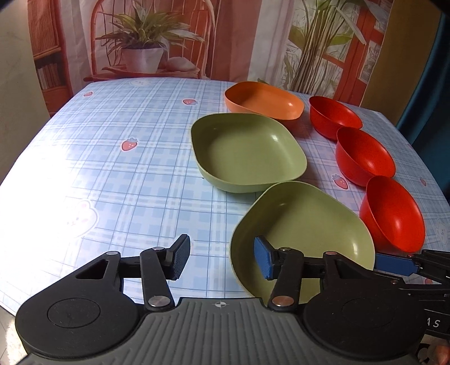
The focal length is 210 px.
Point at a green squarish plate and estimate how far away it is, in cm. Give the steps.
Pixel: (242, 152)
Endpoints: (194, 156), (300, 147)
Span in pixels = √((300 - 194)² + (156 - 147)²) = 106 px
Actual span ≈ 13.9 cm
Distance = focal length × actual span / span in pixels = 210 × 13.9 / 106 = 27.5 cm
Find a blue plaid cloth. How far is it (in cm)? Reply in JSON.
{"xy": [110, 176], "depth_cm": 24.2}
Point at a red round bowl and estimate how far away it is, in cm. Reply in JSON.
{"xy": [363, 159], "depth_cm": 30.0}
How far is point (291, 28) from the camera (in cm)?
41.9
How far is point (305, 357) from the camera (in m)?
0.035
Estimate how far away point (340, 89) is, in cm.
51.9
